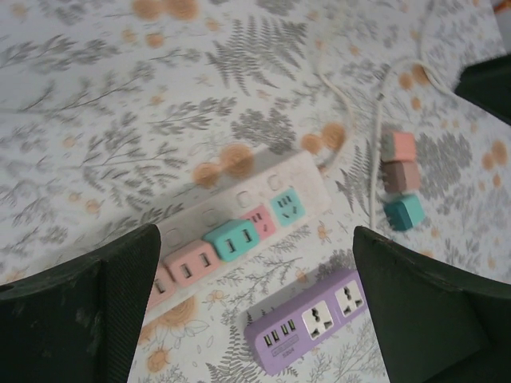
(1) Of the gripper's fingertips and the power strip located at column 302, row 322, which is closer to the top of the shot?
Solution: The gripper's fingertips
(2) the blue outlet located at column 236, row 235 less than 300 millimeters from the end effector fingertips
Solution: Yes
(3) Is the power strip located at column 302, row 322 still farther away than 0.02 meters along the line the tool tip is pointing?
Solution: Yes
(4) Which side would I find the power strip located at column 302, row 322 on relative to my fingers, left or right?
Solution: Right
